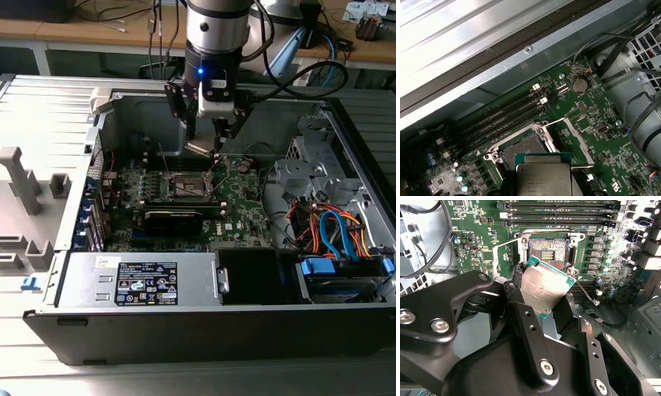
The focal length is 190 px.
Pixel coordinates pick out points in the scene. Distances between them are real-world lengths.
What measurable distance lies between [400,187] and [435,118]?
0.112 m

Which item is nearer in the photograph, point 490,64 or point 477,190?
point 490,64

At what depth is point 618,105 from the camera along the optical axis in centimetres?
28.0

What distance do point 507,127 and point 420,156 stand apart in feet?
0.430

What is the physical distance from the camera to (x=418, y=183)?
0.267 m

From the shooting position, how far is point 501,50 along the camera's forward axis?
0.123m

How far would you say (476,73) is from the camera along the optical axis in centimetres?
12.5

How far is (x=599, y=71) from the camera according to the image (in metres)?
0.281

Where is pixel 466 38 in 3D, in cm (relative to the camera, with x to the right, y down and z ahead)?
(-9.9, -9.2, 29.6)

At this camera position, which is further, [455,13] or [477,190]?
[455,13]

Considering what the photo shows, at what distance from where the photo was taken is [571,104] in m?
0.268

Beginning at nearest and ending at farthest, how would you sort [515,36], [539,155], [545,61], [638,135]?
[515,36]
[539,155]
[545,61]
[638,135]

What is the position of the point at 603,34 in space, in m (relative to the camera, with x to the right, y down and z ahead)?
(0.088, -0.078, 0.233)

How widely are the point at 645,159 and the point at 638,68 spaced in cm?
12.7

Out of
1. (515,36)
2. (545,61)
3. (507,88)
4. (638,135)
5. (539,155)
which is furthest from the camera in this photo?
(638,135)

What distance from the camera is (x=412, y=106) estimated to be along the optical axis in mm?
124

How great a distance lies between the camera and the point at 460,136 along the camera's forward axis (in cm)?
26.9

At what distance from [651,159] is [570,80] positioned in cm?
16.3

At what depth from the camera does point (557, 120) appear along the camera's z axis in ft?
0.861

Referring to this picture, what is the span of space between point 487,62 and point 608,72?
0.716 ft

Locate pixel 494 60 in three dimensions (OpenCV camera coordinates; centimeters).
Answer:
(-2.3, -2.4, 12.5)

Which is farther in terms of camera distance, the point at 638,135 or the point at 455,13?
the point at 455,13

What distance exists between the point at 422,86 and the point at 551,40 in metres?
0.088
